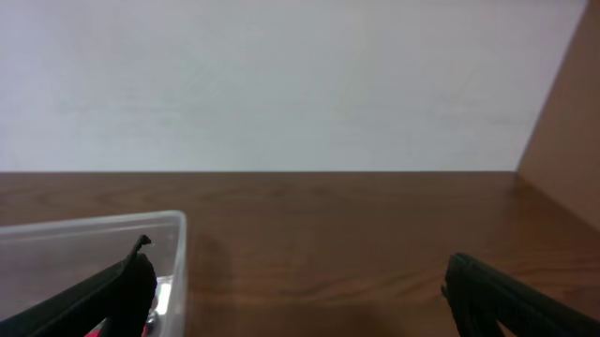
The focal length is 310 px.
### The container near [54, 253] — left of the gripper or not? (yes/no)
Yes

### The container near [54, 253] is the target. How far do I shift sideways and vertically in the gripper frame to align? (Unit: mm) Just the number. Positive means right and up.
(-284, -166)

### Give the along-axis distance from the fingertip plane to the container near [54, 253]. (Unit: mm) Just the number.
203

